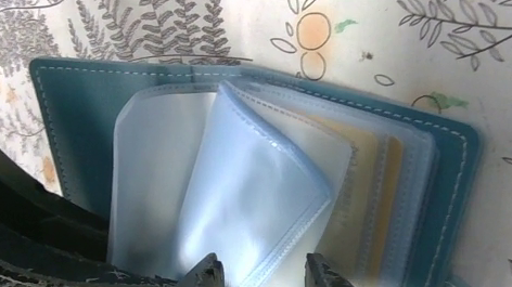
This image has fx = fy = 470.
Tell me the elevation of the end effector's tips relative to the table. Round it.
2 cm.
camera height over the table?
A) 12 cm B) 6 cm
A
